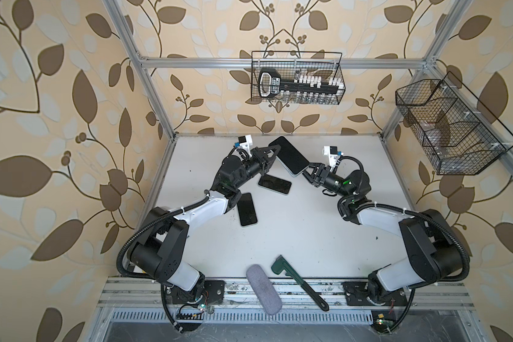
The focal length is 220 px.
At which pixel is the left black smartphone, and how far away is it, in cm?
(246, 207), 95.1 cm
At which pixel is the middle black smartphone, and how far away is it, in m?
(264, 179), 1.046 m
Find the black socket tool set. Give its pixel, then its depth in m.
(301, 88), 0.850 m
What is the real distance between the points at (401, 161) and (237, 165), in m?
0.94
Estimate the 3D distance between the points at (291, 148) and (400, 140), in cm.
73.6
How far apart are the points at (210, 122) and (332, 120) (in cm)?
65.1
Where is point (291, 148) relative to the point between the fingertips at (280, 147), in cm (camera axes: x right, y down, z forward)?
3.7, 0.1, -0.4
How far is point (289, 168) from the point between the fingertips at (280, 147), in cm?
8.6
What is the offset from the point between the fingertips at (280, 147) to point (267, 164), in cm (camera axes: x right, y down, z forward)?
-4.3, 5.5, -5.2
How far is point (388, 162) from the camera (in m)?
1.11
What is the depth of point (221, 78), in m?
1.00
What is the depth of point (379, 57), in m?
0.92
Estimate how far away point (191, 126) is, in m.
1.22
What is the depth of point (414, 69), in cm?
94.9
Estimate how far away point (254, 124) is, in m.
1.22
